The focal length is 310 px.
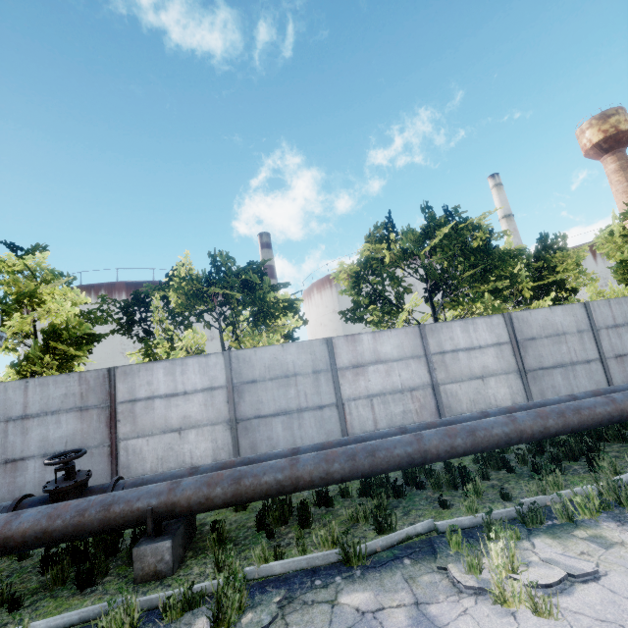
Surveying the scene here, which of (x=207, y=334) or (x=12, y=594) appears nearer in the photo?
(x=12, y=594)

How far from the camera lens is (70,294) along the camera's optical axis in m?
14.7

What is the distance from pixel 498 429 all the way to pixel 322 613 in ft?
14.6

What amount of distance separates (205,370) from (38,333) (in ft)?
273

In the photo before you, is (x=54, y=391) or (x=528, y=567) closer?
(x=528, y=567)

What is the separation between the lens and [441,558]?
4105 millimetres

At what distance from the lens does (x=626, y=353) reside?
10.2 meters

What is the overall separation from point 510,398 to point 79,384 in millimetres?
12003

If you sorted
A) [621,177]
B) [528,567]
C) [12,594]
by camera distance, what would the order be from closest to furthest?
[528,567] → [12,594] → [621,177]

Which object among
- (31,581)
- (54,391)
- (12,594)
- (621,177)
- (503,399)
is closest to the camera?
(12,594)

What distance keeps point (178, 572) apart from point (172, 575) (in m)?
0.11

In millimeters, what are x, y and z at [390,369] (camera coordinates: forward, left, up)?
(9172, -2221, -1619)

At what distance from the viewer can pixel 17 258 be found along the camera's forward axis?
13.5 m

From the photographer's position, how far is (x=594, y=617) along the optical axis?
2971mm

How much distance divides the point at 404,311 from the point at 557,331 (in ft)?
16.0

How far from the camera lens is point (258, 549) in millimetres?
4547

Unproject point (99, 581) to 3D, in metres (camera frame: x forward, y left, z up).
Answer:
(5.04, 3.44, -4.29)

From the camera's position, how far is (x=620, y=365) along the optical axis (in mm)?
10133

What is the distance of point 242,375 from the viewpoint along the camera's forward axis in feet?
28.2

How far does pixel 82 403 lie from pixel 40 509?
342 cm

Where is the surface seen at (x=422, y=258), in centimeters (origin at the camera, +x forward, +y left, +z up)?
(1129, -390, 199)

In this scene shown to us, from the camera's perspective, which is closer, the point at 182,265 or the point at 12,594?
the point at 12,594

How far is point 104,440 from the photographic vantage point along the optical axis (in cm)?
780
